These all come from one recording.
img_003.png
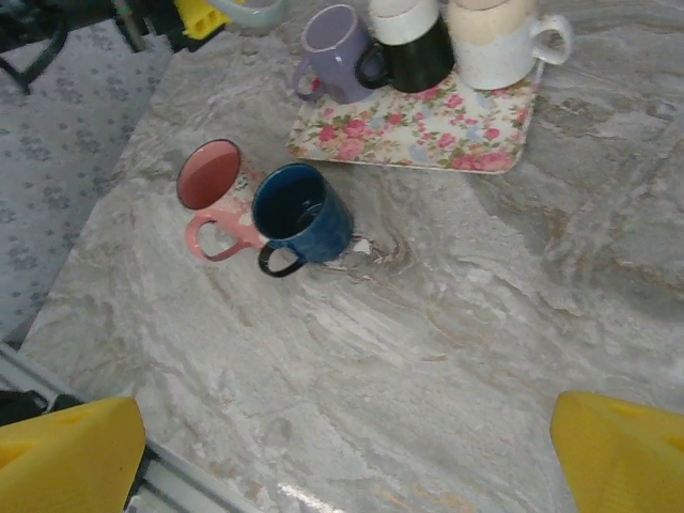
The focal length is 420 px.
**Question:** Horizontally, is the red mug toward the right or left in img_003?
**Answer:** left

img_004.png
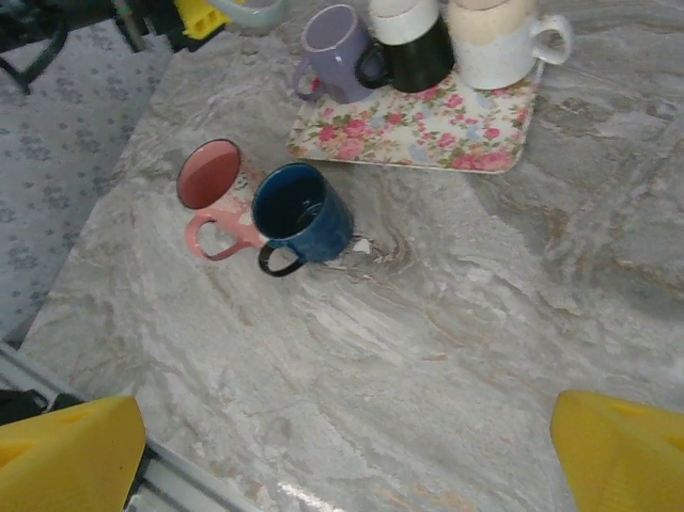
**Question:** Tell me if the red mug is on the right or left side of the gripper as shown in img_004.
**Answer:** left

